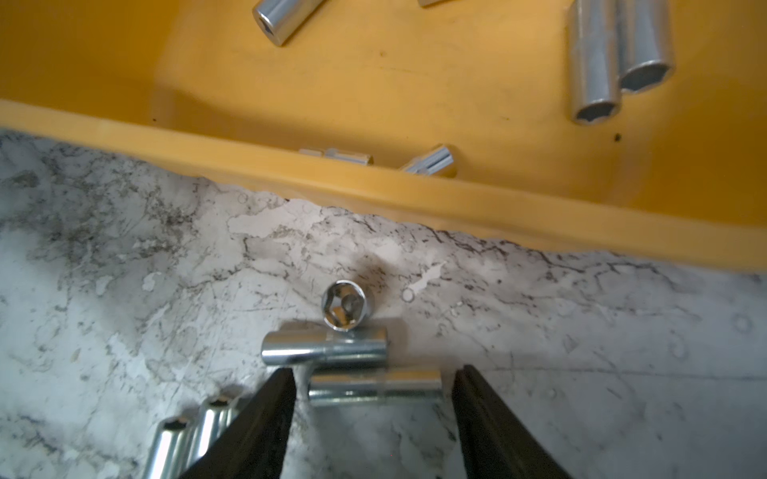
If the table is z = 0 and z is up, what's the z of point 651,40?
1.6 cm
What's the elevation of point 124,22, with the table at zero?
2.8 cm
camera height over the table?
10.9 cm
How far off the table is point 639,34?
1.5 cm
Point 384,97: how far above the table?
0.0 cm
